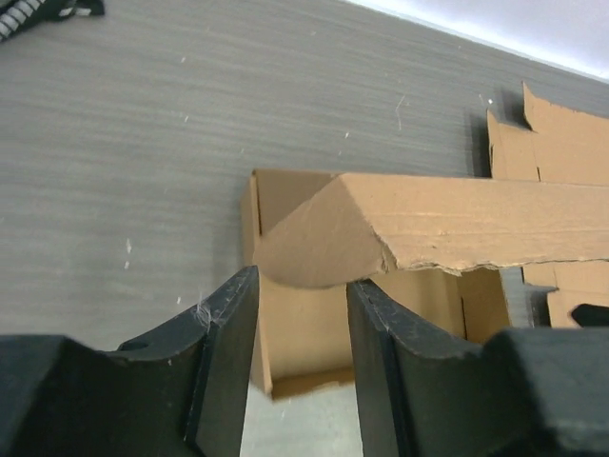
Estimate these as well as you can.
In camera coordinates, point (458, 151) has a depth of 0.50 m.
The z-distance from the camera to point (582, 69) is 0.66 m.
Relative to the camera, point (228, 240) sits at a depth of 0.37 m.
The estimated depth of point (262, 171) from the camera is 0.33 m.
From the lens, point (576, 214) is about 0.19 m away.
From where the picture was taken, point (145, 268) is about 0.34 m away.
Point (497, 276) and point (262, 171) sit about 0.27 m from each other.
